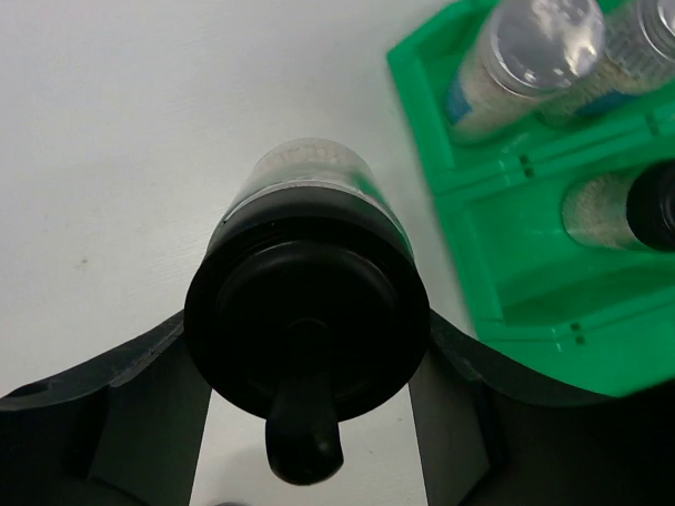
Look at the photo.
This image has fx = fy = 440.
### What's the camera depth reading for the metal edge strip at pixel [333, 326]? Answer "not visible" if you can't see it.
not visible

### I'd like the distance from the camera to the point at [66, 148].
The depth is 0.37 m.

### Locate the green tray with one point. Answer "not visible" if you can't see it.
[500, 266]

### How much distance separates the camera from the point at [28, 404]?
I'd estimate 0.06 m.

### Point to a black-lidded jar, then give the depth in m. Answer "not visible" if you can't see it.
[306, 317], 0.10 m

